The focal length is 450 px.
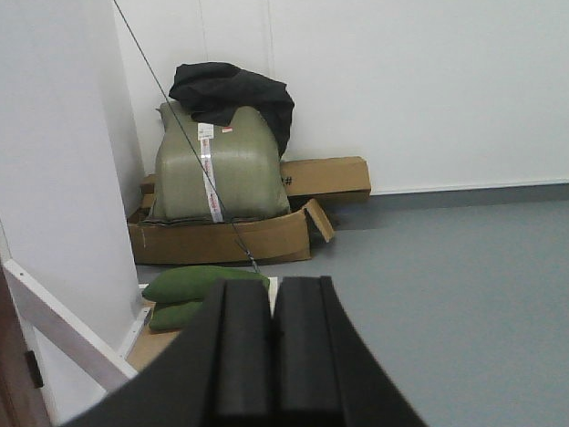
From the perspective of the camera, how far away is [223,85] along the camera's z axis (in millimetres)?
2119

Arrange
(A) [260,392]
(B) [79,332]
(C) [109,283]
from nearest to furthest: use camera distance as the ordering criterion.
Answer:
(A) [260,392]
(B) [79,332]
(C) [109,283]

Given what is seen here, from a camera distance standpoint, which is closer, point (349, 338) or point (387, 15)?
point (349, 338)

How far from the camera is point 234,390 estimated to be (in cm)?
8.3

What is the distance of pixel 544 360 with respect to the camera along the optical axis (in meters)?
1.428

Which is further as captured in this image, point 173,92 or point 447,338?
point 173,92

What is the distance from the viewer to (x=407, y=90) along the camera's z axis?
235.7cm

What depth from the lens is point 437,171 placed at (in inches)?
99.93

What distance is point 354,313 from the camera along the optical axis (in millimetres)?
1724

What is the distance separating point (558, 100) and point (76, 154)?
2.320 m

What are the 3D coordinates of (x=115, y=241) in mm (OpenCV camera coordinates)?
(-592, 97, 1577)

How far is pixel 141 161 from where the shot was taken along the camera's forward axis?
2513 millimetres

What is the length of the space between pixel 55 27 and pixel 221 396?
143.5 cm

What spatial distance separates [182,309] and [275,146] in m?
0.918

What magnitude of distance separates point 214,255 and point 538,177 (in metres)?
1.820

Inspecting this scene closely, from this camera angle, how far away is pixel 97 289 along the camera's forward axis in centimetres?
142.5

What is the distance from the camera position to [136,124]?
245.3cm

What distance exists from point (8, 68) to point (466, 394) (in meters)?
1.462

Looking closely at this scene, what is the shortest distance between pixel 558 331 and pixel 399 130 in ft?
4.121

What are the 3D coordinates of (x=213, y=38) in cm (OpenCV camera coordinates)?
(-36.1, -89.2, 227.1)

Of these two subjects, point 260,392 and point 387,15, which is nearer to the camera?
point 260,392

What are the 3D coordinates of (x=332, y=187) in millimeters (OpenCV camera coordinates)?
(238, -130, 2259)

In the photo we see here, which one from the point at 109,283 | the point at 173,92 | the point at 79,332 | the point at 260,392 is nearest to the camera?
the point at 260,392
